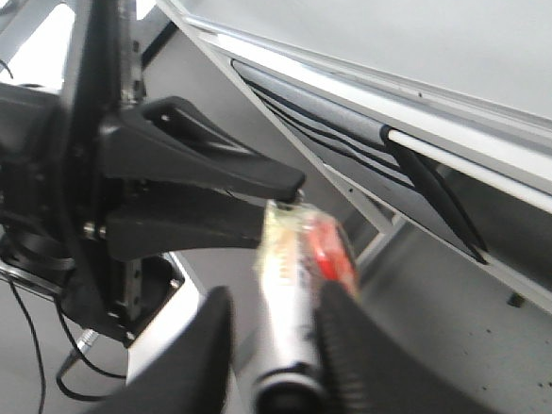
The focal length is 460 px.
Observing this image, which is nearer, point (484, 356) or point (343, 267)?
point (343, 267)

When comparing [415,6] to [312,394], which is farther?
[415,6]

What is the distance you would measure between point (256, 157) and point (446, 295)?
3.517 ft

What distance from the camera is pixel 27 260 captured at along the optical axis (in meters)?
0.412

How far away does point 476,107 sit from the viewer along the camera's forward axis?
25.7 centimetres

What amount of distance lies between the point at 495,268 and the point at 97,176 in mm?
562

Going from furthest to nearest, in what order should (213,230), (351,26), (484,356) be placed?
(484,356), (351,26), (213,230)

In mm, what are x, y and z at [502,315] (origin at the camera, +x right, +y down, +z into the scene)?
(502, 240, 1042)

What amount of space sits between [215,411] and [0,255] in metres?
0.394

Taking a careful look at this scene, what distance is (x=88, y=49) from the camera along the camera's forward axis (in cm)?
17.6

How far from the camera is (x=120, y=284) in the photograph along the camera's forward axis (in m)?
0.231

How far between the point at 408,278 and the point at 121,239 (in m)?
1.122

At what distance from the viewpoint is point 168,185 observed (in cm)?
20.2

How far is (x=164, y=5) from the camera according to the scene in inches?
27.88

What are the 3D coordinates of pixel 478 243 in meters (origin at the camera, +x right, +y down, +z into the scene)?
(0.263, 0.047, 0.604)

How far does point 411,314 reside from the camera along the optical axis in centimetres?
117.6

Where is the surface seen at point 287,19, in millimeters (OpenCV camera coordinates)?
(9, -151, 367)

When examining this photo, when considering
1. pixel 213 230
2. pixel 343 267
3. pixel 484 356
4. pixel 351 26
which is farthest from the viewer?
pixel 484 356

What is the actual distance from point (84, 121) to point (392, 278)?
1167 mm

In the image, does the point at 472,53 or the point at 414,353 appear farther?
the point at 414,353

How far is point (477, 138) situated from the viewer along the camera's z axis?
30.0cm

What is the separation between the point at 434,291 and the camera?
45.94 inches

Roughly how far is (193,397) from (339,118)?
0.479 metres
